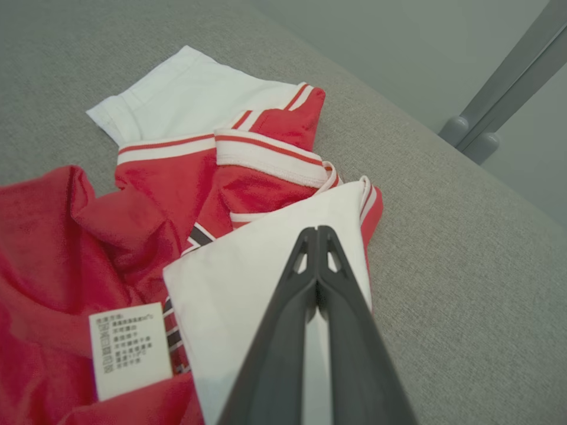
Checking: how far is the spot at pixel (469,235) from my camera right now (inches)? Round it. Just the number.
Answer: 8
Could you figure out which of the spot at pixel (295,134) and the spot at pixel (184,281) is farther away?
Answer: spot at pixel (295,134)
Give a pixel on the garment, and its distance along the optical axis in inches.
Answer: (46,254), 5 inches
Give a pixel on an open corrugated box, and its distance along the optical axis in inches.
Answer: Not in view
